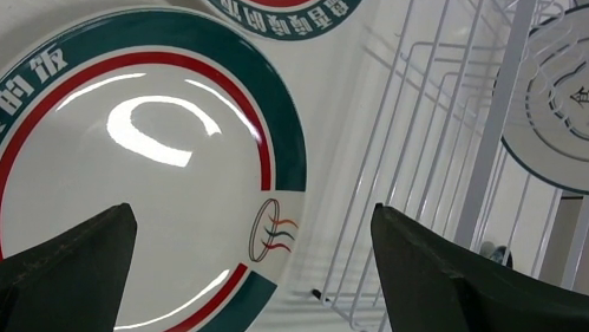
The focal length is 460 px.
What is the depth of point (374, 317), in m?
0.430
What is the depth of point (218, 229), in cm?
27.7
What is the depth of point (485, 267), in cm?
9.1
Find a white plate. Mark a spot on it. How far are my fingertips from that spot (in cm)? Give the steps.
Where the fingertips would meet: pixel (250, 215), depth ≈ 14.9 cm
White plate: pixel (575, 130), depth ≈ 45.2 cm
Forward = object depth − fingertip depth = 45.2 − 14.9 = 30.3 cm
Right of the fingertips ≈ 30.6 cm
Down from the fingertips ≈ -4.5 cm
Total distance = √(forward² + right² + down²) = √(30.3² + 30.6² + (-4.5)²) = 43.3 cm
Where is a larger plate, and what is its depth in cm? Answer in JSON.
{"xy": [150, 109], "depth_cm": 23.1}
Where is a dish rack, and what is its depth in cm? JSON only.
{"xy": [427, 156], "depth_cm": 44.9}
